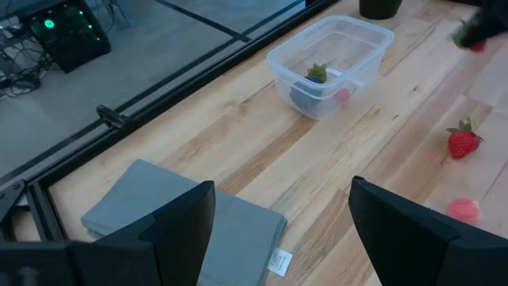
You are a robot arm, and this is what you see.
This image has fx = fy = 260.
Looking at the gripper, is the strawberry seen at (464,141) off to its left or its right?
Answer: Right
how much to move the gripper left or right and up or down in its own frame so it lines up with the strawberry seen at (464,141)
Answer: Right by 25.1 cm; down by 4.9 cm
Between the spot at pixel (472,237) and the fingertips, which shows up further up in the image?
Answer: The fingertips
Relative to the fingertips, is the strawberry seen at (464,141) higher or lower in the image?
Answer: Higher
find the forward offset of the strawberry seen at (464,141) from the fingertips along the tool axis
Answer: Approximately 20.6 cm
